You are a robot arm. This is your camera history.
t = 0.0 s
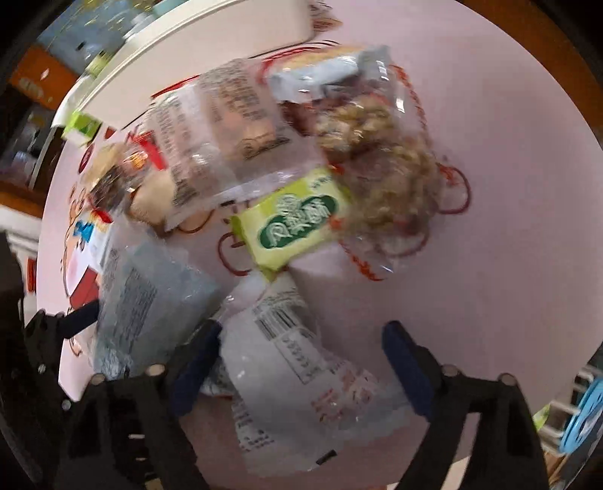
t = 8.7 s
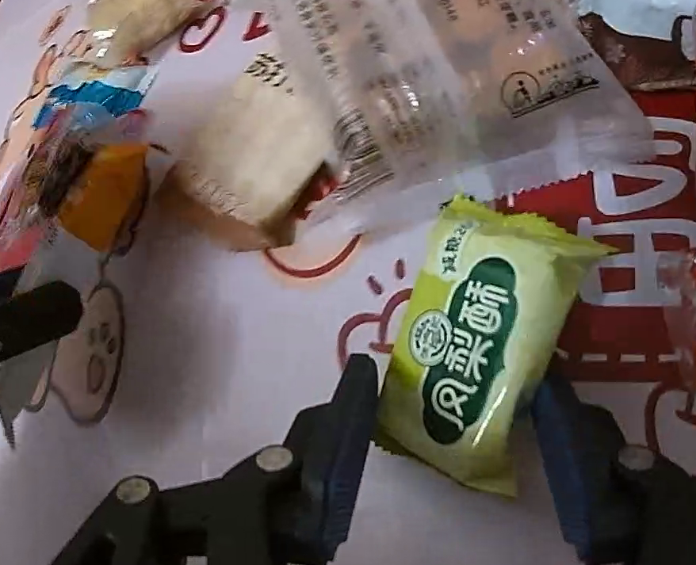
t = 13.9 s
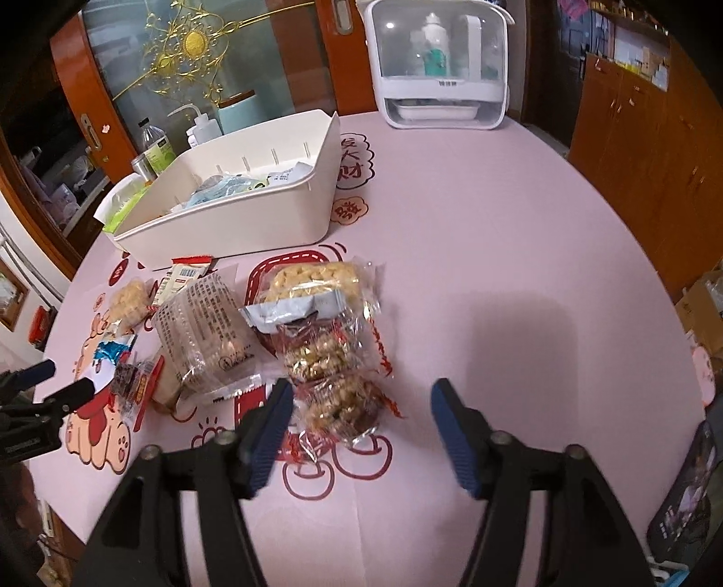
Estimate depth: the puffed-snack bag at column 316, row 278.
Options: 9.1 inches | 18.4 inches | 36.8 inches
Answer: 9.1 inches
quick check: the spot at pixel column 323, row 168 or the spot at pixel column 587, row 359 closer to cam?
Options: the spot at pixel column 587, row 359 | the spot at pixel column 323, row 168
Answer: the spot at pixel column 587, row 359
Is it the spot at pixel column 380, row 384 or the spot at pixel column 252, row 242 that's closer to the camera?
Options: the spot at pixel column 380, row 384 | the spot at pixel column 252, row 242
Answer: the spot at pixel column 380, row 384
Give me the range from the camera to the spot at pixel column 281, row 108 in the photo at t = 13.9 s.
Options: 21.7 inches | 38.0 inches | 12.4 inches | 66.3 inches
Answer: 21.7 inches
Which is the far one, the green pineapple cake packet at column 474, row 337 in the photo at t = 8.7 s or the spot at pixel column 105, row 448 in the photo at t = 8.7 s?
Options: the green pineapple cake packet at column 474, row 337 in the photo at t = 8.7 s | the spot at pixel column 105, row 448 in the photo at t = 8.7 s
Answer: the spot at pixel column 105, row 448 in the photo at t = 8.7 s
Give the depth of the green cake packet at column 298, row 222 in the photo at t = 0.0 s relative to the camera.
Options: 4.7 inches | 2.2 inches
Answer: 4.7 inches
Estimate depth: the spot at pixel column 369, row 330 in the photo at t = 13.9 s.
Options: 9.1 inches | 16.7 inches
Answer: 9.1 inches
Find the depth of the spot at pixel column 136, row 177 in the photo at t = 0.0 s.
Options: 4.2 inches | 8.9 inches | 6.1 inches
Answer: 6.1 inches
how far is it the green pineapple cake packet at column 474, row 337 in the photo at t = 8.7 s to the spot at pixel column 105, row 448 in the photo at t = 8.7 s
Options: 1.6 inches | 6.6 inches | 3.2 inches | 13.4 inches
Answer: 6.6 inches
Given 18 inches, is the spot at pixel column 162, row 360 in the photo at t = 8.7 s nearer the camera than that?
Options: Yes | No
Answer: Yes
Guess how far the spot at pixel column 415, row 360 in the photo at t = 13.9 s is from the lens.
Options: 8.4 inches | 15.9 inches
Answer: 8.4 inches
